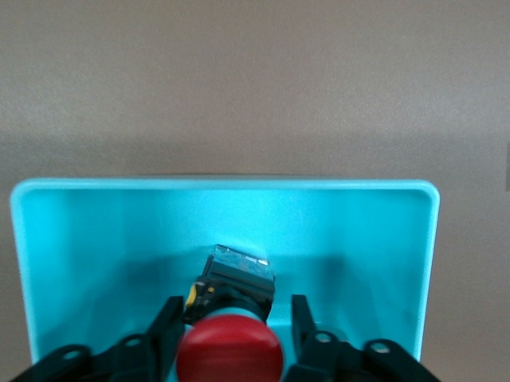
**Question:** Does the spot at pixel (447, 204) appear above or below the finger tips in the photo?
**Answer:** above

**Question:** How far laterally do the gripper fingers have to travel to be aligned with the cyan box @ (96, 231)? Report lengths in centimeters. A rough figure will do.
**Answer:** left: 6

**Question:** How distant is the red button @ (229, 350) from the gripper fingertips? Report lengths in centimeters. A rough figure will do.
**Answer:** 6

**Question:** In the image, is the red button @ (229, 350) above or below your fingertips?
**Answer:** below

